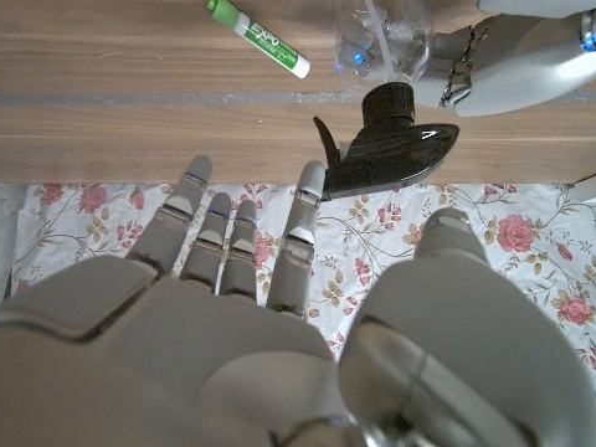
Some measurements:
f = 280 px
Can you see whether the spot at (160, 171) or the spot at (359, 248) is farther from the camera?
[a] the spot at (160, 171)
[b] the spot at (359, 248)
b
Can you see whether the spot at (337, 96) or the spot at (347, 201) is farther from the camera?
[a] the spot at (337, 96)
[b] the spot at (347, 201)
b
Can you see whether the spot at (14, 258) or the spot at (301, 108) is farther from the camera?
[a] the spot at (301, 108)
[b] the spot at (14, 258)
b
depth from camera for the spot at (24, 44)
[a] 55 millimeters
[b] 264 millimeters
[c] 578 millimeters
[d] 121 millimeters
b
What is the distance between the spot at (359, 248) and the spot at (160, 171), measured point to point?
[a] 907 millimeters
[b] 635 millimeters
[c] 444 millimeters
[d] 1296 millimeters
c
